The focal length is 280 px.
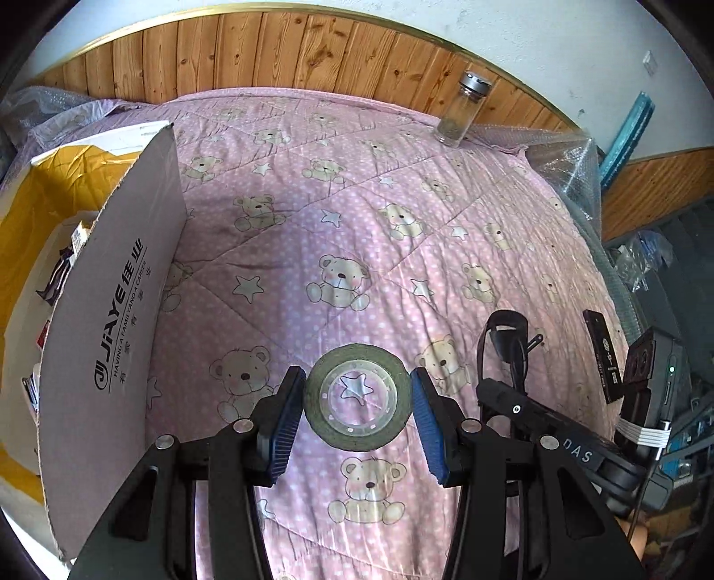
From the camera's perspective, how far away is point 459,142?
1.715 ft

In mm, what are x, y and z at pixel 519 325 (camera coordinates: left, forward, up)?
(-132, 195, -19)

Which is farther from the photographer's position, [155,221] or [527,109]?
[527,109]

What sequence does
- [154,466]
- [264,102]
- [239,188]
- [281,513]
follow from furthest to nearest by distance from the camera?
[264,102]
[239,188]
[281,513]
[154,466]

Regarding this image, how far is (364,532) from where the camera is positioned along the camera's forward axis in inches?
6.14

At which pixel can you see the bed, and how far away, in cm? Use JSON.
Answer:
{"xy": [402, 188], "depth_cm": 36.8}

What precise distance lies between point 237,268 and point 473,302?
25.4 centimetres

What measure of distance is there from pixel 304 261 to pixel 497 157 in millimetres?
636

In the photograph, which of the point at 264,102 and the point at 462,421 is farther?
the point at 264,102

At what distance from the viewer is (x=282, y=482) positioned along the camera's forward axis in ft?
0.538

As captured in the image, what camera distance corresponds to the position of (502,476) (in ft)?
0.175

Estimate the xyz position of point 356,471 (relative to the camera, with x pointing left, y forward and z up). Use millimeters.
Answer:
(0, 182, -129)

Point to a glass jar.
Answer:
(462, 112)

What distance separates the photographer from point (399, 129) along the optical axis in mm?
489

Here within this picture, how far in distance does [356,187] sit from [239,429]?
329 mm

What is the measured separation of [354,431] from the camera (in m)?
0.107

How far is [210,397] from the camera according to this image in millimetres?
180

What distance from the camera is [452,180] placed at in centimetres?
42.2

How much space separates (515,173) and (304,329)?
674 mm

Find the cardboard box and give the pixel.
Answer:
(116,312)
